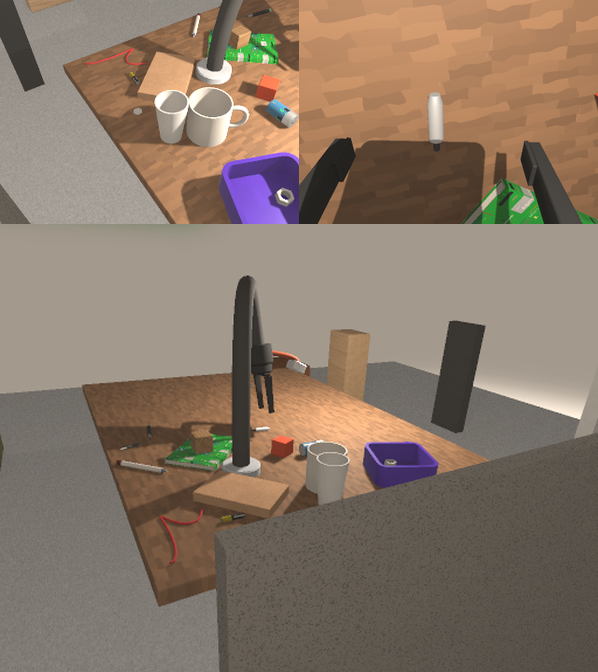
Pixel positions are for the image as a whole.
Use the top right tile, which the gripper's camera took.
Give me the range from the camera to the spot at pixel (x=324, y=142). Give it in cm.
19.3 centimetres from the camera.
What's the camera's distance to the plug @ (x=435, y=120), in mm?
The camera is 184 millimetres from the plug @ (x=435, y=120).
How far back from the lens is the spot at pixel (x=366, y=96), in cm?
The spot at pixel (x=366, y=96) sits about 17.9 centimetres away.
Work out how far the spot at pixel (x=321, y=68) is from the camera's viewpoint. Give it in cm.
About 16.5 centimetres.
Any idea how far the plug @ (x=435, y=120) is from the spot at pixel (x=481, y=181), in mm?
They're about 92 millimetres apart.
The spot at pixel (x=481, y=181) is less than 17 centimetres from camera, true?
No.
